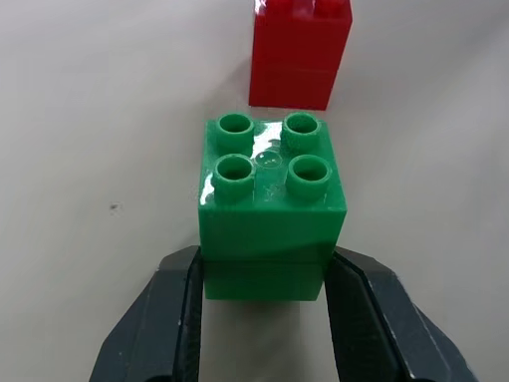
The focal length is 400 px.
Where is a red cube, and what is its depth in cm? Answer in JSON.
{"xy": [299, 54], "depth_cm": 14.8}
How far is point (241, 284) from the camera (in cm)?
10.8
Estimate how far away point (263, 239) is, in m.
0.09
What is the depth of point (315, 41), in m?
0.14
